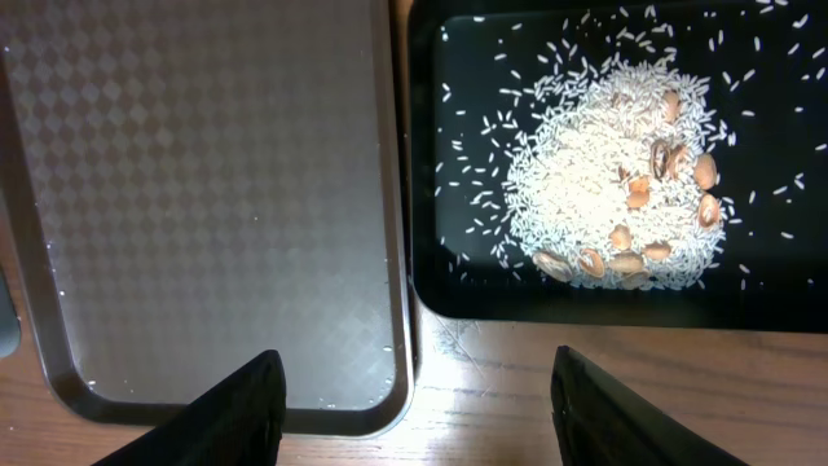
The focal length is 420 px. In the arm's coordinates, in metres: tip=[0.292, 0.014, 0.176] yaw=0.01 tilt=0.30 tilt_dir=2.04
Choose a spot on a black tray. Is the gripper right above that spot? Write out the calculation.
Black tray: at (771, 154)
Where the gripper would land: (450, 240)
Offset right in the picture ≈ 0.184 m
Offset up in the picture ≈ 0.056 m
Picture right, in the arm's axes = (cos(yaw), sin(yaw)) = (cos(0.01), sin(0.01)) = (1.000, 0.010)
Picture up, in the arm's axes = (-sin(yaw), cos(yaw)) = (-0.010, 1.000)
Move = offset right × picture right + offset up × picture up = 0.184 × (1.000, 0.010) + 0.056 × (-0.010, 1.000) = (0.183, 0.058) m
Goal = tip + move = (0.292, 0.014) + (0.183, 0.058) = (0.475, 0.072) m
Distance to move = √(0.183² + 0.058²) = 0.192 m
Lined up (within 0.02 m)? 0.192 ≥ 0.02, so no
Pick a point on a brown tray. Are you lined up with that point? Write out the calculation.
Brown tray: at (202, 205)
Where the gripper would land: (450, 240)
Offset right in the picture ≈ -0.176 m
Offset up in the picture ≈ 0.020 m
Picture right, in the arm's axes = (cos(yaw), sin(yaw)) = (cos(0.01), sin(0.01)) = (1.000, 0.010)
Picture up, in the arm's axes = (-sin(yaw), cos(yaw)) = (-0.010, 1.000)
Move = offset right × picture right + offset up × picture up = -0.176 × (1.000, 0.010) + 0.020 × (-0.010, 1.000) = (-0.176, 0.018) m
Goal = tip + move = (0.292, 0.014) + (-0.176, 0.018) = (0.116, 0.032) m
Distance to move = √((-0.176)² + 0.018²) = 0.177 m
Lined up (within 0.02 m)? 0.177 ≥ 0.02, so no
